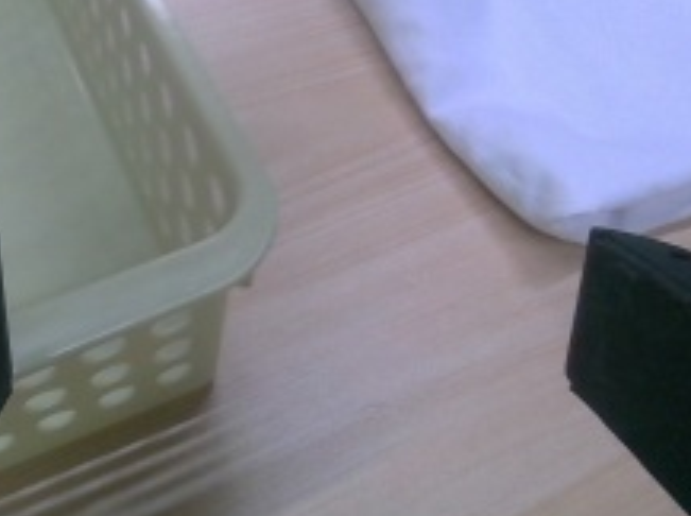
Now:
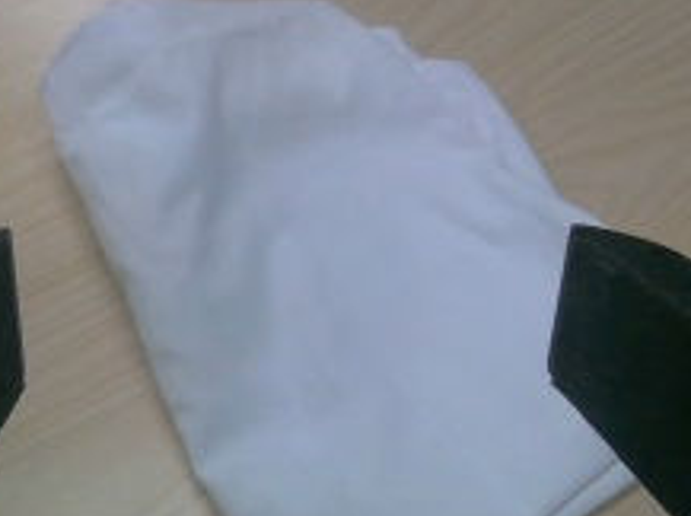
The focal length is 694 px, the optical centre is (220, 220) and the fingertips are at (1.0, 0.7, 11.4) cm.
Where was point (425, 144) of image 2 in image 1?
out of view
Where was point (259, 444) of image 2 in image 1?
[489, 97]
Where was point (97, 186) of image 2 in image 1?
out of view
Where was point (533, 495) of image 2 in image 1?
out of view
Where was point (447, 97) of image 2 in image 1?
out of view
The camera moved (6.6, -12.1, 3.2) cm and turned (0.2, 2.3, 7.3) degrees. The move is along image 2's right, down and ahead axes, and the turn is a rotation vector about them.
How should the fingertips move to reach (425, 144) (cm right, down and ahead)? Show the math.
Match in image 1: out of view, so can't triangulate
Estimated depth ~ 27.4 cm
Right of the camera = (x - centre x) * depth / focal length = (425 - 220) * 27.4 / 694 = 8.1 cm
Down from the camera = (y - centre y) * depth / focal length = (144 - 220) * 27.4 / 694 = -3.0 cm
From the fingertips = (right, down, depth) - fingertips = (8.1, -3.0, 27.4) - (1.0, 0.7, 11.4) = (7.1, -3.7, 16.0) cm
Between the fingers? no
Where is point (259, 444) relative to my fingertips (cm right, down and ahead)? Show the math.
Match in image 1: (489, 97)
Lens distortion: small
Without the rotation = (489, 97) rotated by (-0.2, -2.3, -7.3) degrees = (440, 70)
Parallax in y = 70 - 444 = -374 px
Pixels from centre = 70 - 220 = -150 px
Depth = (focal length * move down - pixels from centre * move ahead) / parallax = (694 * (-12.1) - (-150) * 3.2) / (-374) = (-8397.4 - (-480)) / (-374) = -7917.4 / (-374) = 21.2 cm
Right of the camera = (x - centre x) * depth / focal length = (259 - 220) * 21.2 / 694 = 1.2 cm
Down from the camera = (y - centre y) * depth / focal length = (444 - 220) * 21.2 / 694 = 6.8 cm
From the fingertips = (right, down, depth) - fingertips = (1.2, 6.8, 21.2) - (1.0, 0.7, 11.4) = (0.2, 6.1, 9.8) cm
Between the fingers? no
